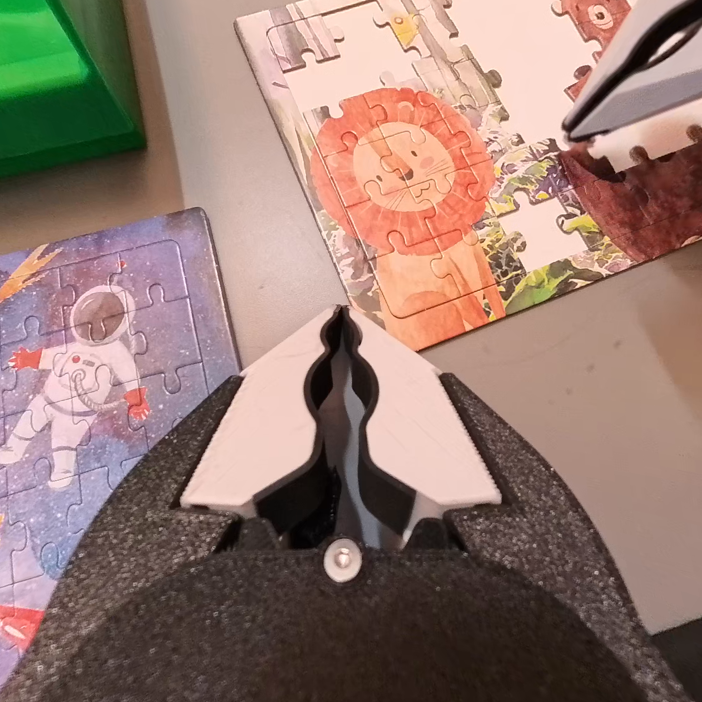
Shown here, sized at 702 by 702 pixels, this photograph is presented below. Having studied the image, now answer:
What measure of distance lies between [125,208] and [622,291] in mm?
244

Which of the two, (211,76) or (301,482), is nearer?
(301,482)

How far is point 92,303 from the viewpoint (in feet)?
0.491

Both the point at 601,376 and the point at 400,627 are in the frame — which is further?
the point at 601,376

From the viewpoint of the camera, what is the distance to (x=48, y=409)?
13.9cm

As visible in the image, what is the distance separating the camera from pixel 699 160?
0.173 metres

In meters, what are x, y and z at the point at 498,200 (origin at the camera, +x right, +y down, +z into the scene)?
(0.074, -0.076, 0.167)

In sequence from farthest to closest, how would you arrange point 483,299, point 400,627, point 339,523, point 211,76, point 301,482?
point 211,76, point 483,299, point 339,523, point 301,482, point 400,627

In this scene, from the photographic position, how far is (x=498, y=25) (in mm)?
191

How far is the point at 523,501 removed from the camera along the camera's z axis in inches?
2.57

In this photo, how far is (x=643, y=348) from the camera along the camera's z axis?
0.501 feet

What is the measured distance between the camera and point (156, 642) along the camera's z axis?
1.73 inches

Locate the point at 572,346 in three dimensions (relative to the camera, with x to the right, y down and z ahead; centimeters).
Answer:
(10.0, -0.2, 15.3)

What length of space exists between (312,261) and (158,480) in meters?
0.117

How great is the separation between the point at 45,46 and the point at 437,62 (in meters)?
0.222

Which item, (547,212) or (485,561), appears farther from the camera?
(547,212)

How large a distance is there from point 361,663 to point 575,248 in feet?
0.603

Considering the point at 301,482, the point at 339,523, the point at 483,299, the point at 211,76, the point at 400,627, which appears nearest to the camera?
the point at 400,627

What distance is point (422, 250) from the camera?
0.161 metres

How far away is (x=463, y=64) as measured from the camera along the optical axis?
0.604 feet

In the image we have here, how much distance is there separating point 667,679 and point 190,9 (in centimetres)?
31.4

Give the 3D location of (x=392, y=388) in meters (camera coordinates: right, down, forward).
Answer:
(0.011, 0.010, 0.091)
